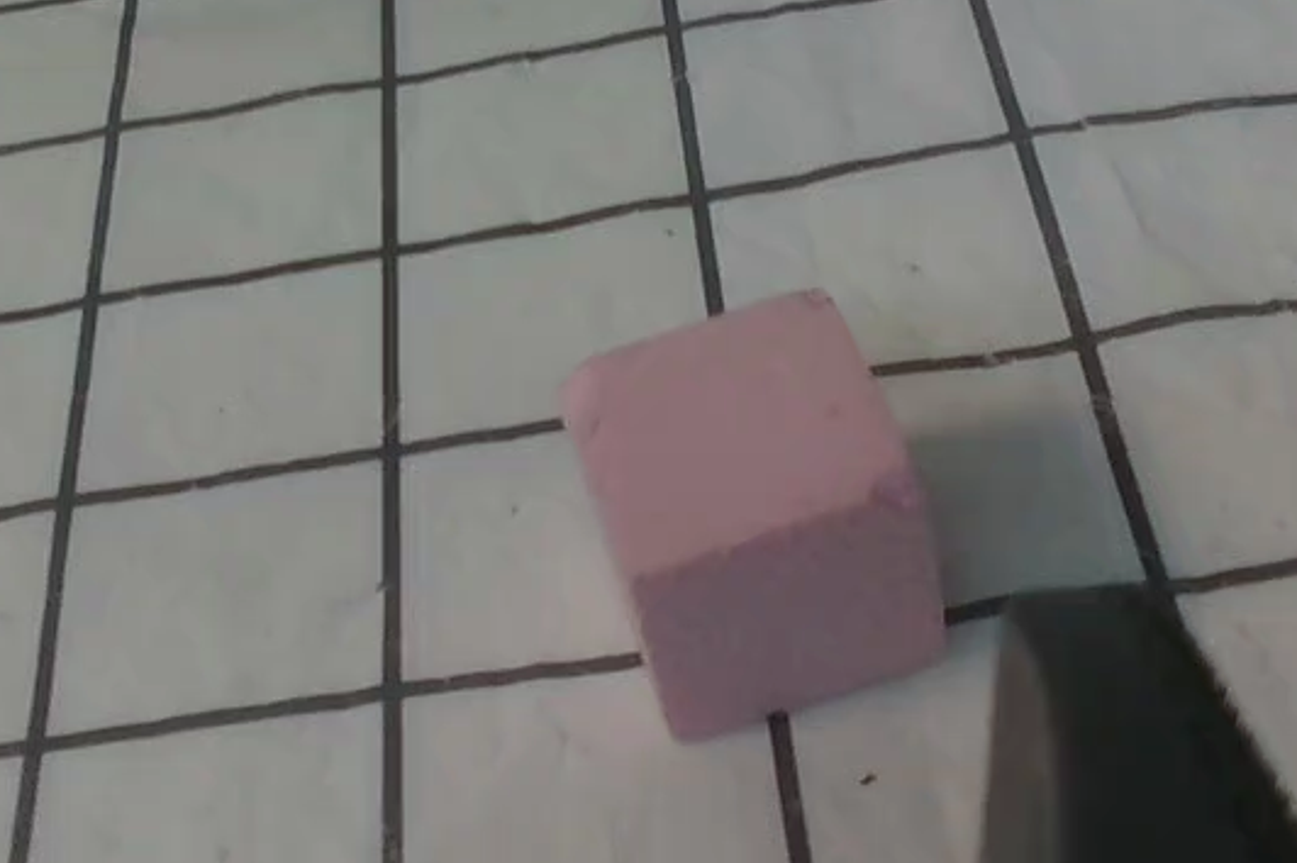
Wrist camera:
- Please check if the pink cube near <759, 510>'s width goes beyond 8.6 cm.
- no
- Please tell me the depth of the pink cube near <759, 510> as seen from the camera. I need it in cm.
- 24.4 cm
